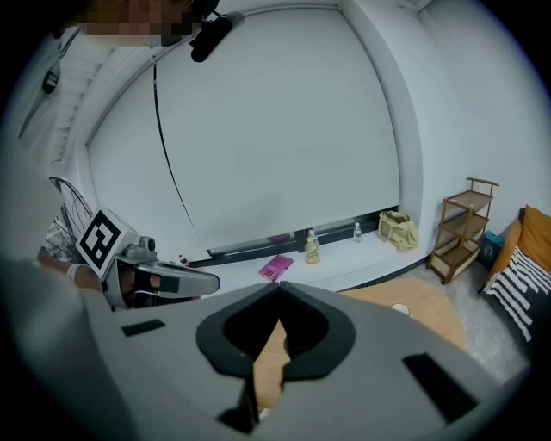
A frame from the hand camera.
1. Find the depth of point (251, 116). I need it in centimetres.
Roughly 68.7 centimetres
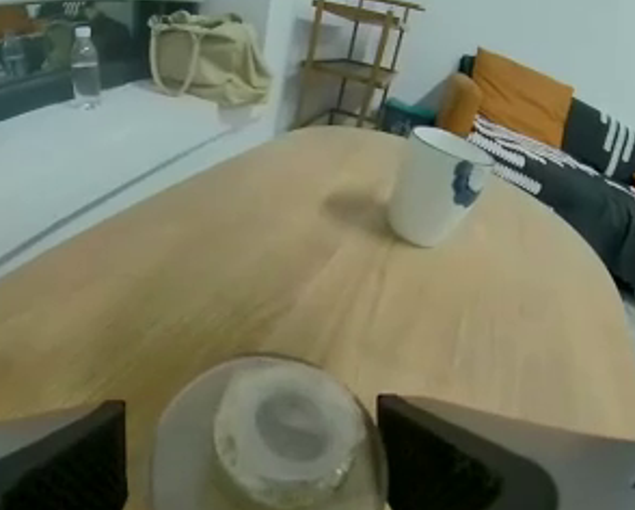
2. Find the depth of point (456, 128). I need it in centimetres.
Roughly 121.0 centimetres
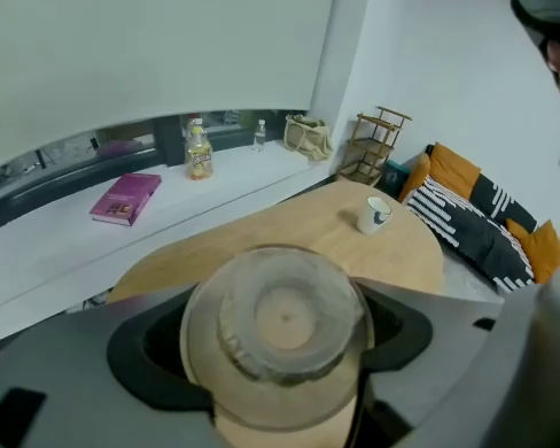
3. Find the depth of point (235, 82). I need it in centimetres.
Roughly 56.5 centimetres
